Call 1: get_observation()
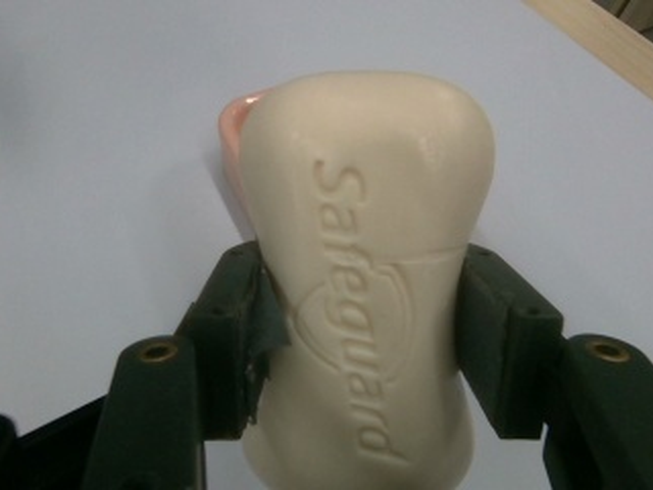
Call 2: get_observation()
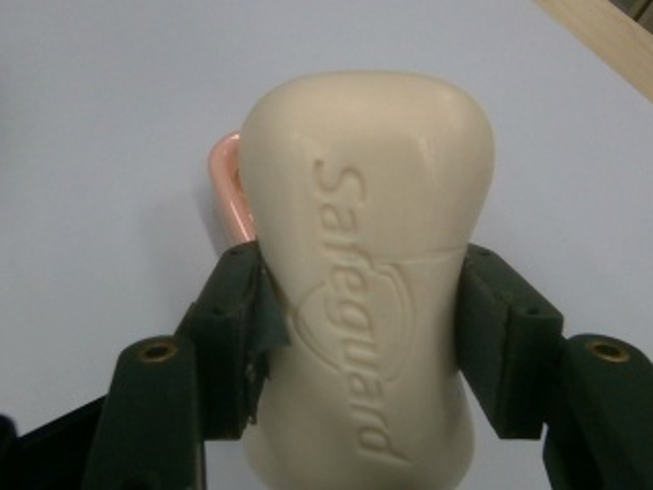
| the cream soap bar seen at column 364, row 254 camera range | 0.082 meters |
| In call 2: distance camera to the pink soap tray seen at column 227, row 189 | 0.194 meters |
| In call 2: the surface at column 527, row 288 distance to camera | 0.079 meters |
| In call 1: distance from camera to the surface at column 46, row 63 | 0.279 meters |
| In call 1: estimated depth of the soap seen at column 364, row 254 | 0.082 meters |
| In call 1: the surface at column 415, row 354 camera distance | 0.084 meters |
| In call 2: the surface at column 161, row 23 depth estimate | 0.289 meters |
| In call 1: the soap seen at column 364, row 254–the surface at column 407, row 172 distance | 0.017 meters |
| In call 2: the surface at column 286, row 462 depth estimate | 0.091 meters |
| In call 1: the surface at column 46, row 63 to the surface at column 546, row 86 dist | 0.331 meters |
